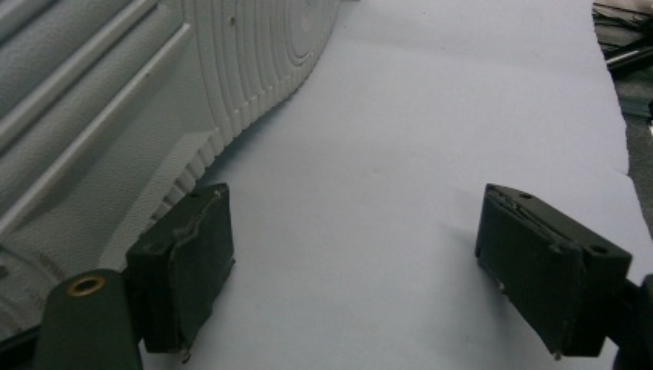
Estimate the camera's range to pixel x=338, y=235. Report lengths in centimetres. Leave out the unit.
11
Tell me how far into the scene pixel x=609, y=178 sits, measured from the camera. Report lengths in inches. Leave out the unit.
5
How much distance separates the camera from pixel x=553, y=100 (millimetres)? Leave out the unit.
150
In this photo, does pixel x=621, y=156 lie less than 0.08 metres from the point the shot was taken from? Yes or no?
No
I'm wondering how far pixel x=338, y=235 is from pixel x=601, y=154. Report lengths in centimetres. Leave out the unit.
11
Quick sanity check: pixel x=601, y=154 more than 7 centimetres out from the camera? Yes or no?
Yes
